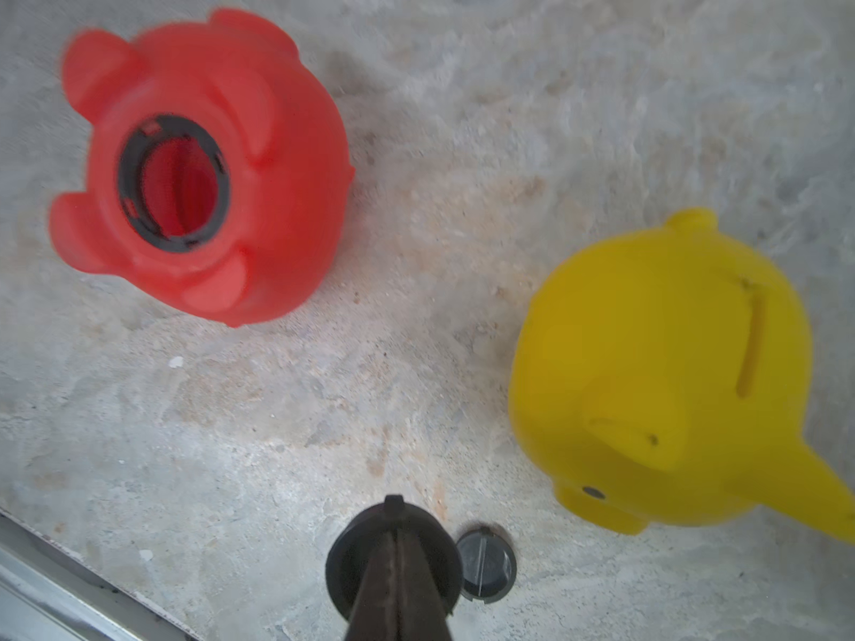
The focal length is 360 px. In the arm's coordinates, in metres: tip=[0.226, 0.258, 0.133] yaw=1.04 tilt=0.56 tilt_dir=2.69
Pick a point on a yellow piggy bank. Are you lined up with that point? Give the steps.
Yellow piggy bank: at (665, 377)
Where the gripper would land: (406, 450)
Error right in the image ≈ 0.082 m
Error up in the image ≈ 0.042 m
Image right, in the arm's axes = (cos(yaw), sin(yaw)) = (cos(1.04), sin(1.04)) = (0.506, 0.862)
Image up, in the arm's axes = (-sin(yaw), cos(yaw)) = (-0.862, 0.506)
Move = error right × image right + error up × image up = 0.082 × (0.506, 0.862) + 0.042 × (-0.862, 0.506) = (0.005, 0.092) m
Target = tip + move = (0.226, 0.258) + (0.005, 0.092) = (0.231, 0.350) m
Distance to move = √(0.005² + 0.092²) = 0.092 m
Lined up (within 0.02 m)? 0.092 ≥ 0.02, so no
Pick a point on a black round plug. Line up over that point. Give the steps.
Black round plug: at (342, 561)
Where the gripper would land: (406, 450)
Error right in the image ≈ -0.013 m
Error up in the image ≈ -0.002 m
Image right, in the arm's axes = (cos(yaw), sin(yaw)) = (cos(1.04), sin(1.04)) = (0.506, 0.862)
Image up, in the arm's axes = (-sin(yaw), cos(yaw)) = (-0.862, 0.506)
Move = error right × image right + error up × image up = -0.013 × (0.506, 0.862) + (-0.002) × (-0.862, 0.506) = (-0.005, -0.012) m
Target = tip + move = (0.226, 0.258) + (-0.005, -0.012) = (0.221, 0.246) m
Distance to move = √((-0.005)² + (-0.012)²) = 0.013 m
Already lined up (within 0.02 m)? 0.013 < 0.02, so yes
